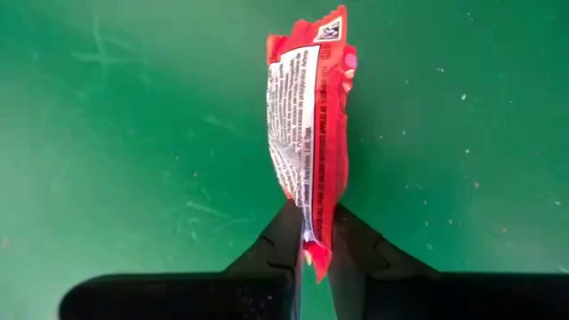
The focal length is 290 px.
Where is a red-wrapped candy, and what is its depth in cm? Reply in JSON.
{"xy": [309, 133], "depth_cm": 9.2}
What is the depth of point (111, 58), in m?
0.12
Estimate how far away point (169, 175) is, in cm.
12.3
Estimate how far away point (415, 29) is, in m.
0.10
